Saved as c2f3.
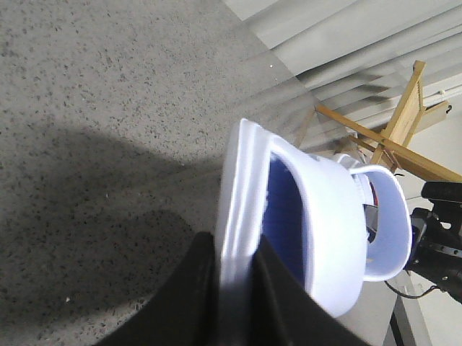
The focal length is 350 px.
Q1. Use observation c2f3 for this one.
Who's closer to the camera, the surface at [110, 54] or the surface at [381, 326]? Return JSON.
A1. {"result": "surface at [110, 54]"}

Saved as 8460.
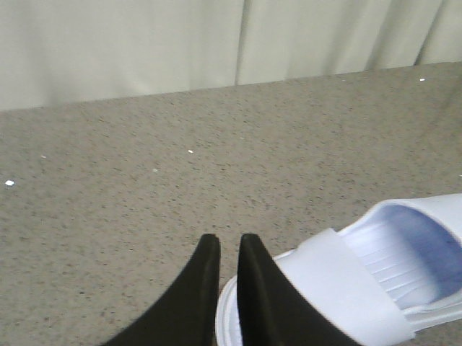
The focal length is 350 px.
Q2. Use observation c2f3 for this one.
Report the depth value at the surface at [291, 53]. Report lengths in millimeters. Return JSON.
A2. {"result_mm": 759}

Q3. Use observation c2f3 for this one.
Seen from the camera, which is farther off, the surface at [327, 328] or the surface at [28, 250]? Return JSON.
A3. {"result": "surface at [28, 250]"}

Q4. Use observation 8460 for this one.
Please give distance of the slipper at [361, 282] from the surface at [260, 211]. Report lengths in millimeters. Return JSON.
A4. {"result_mm": 131}

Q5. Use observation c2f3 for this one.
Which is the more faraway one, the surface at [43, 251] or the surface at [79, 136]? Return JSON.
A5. {"result": "surface at [79, 136]"}

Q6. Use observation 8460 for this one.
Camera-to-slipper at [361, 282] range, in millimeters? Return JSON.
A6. {"result_mm": 259}

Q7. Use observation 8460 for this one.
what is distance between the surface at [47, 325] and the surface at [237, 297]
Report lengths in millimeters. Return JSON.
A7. {"result_mm": 219}

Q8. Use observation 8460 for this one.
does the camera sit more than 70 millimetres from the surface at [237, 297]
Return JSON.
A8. {"result": true}

